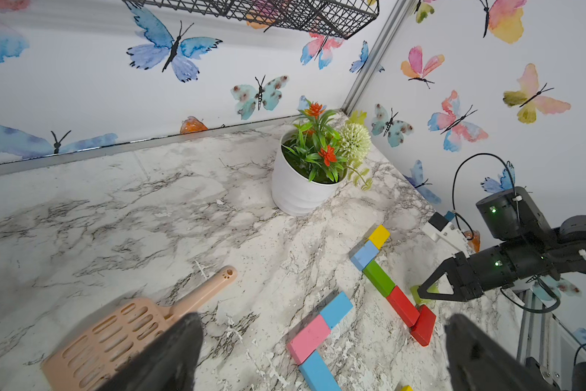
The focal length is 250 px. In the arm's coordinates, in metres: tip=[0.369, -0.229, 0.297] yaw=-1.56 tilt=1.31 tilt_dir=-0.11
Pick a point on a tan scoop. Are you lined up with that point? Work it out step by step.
Tan scoop: pixel (84, 364)
Spot straight below the gripper: below the image
Offset right in the image ≈ -0.136 m
Offset up in the image ≈ 0.029 m
Image right, in the arm's axes = (cos(yaw), sin(yaw)) = (cos(-1.56), sin(-1.56)) = (0.011, -1.000)
Image up, in the arm's axes = (-sin(yaw), cos(yaw)) = (1.000, 0.011)
Move = offset right × image right + offset up × image up = -0.136 × (0.011, -1.000) + 0.029 × (1.000, 0.011) = (0.028, 0.136) m
Target = tip + move = (0.369, -0.229) + (0.028, 0.136) = (0.397, -0.093) m
Length of the move = √(0.028² + 0.136²) = 0.139 m
Lined up (within 0.02 m)? 0.139 ≥ 0.02, so no
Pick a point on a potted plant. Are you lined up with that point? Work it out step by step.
Potted plant: pixel (320, 152)
Spot straight below the gripper: below the image
Offset right in the image ≈ 0.052 m
Offset up in the image ≈ 0.273 m
Image right, in the arm's axes = (cos(yaw), sin(yaw)) = (cos(-1.56), sin(-1.56)) = (0.011, -1.000)
Image up, in the arm's axes = (-sin(yaw), cos(yaw)) = (1.000, 0.011)
Move = offset right × image right + offset up × image up = 0.052 × (0.011, -1.000) + 0.273 × (1.000, 0.011) = (0.274, -0.049) m
Target = tip + move = (0.369, -0.229) + (0.274, -0.049) = (0.643, -0.278) m
Length of the move = √(0.274² + (-0.049)²) = 0.278 m
Lined up (within 0.02 m)? 0.278 ≥ 0.02, so no
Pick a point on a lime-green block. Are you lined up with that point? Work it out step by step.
Lime-green block: pixel (382, 281)
Spot straight below the gripper: below the image
Offset right in the image ≈ 0.240 m
Offset up in the image ≈ 0.183 m
Image right, in the arm's axes = (cos(yaw), sin(yaw)) = (cos(-1.56), sin(-1.56)) = (0.011, -1.000)
Image up, in the arm's axes = (-sin(yaw), cos(yaw)) = (1.000, 0.011)
Move = offset right × image right + offset up × image up = 0.240 × (0.011, -1.000) + 0.183 × (1.000, 0.011) = (0.186, -0.238) m
Target = tip + move = (0.369, -0.229) + (0.186, -0.238) = (0.555, -0.467) m
Length of the move = √(0.186² + (-0.238)²) = 0.302 m
Lined up (within 0.02 m)? 0.302 ≥ 0.02, so no
